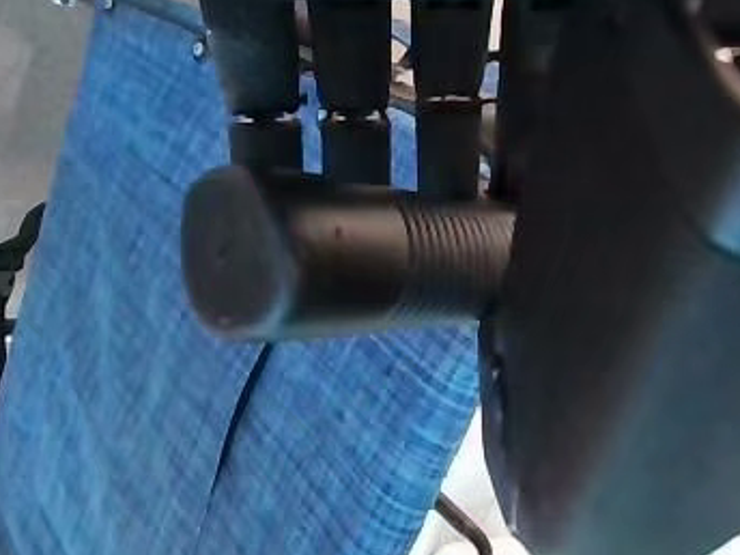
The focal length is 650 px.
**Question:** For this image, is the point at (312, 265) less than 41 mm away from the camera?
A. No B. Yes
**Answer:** A

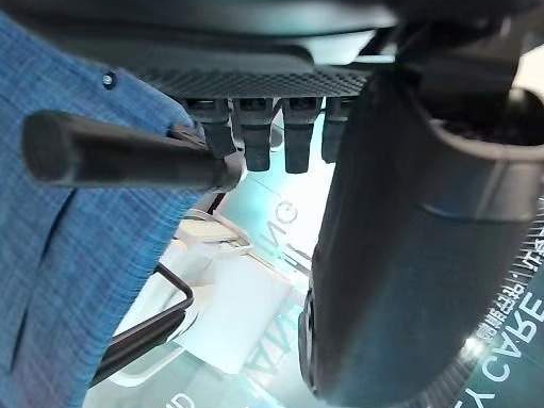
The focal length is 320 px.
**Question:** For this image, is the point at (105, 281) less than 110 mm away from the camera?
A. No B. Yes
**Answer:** A

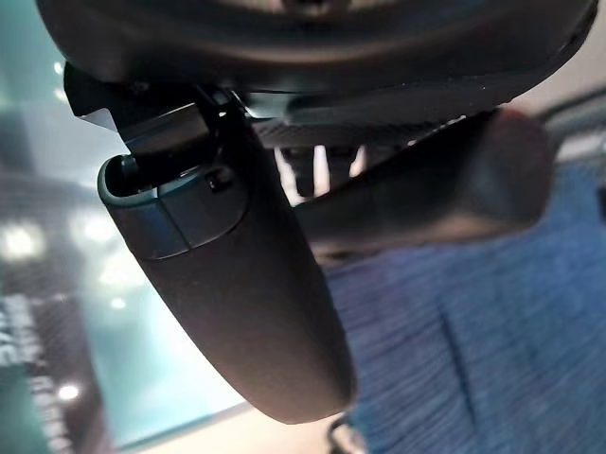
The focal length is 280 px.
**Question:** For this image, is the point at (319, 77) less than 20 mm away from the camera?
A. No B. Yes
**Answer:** A

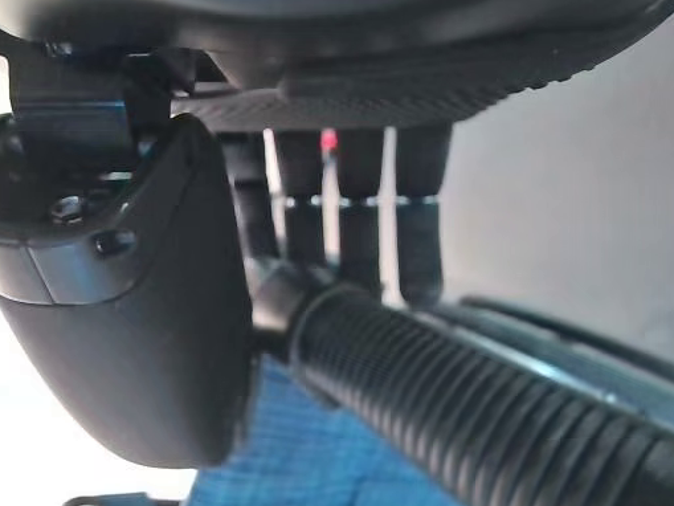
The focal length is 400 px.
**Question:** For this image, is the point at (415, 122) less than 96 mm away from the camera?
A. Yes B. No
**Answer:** A

